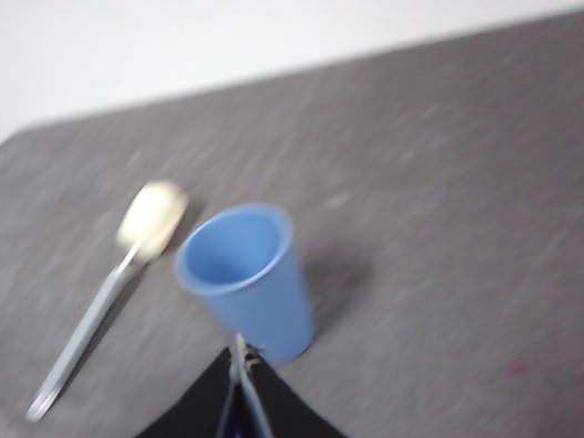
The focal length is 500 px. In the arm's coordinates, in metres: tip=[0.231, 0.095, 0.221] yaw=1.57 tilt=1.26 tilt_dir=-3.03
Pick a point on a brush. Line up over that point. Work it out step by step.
Brush: at (105, 299)
Where the gripper would land: below the image
Gap right in the image: about -0.208 m
Gap up in the image: about 0.278 m
Image right, in the arm's axes = (cos(yaw), sin(yaw)) = (cos(1.57), sin(1.57)) = (0.001, 1.000)
Image up, in the arm's axes = (-sin(yaw), cos(yaw)) = (-1.000, 0.001)
Move = gap right * image right + gap up * image up = -0.208 * (0.001, 1.000) + 0.278 * (-1.000, 0.001) = (-0.278, -0.208) m
Target = tip + move = (0.231, 0.095) + (-0.278, -0.208) = (-0.047, -0.113) m
Distance to move = sqrt((-0.278)^2 + (-0.208)^2) = 0.347 m
Lined up before the move (within 0.02 m)? 0.347 >= 0.02, so no
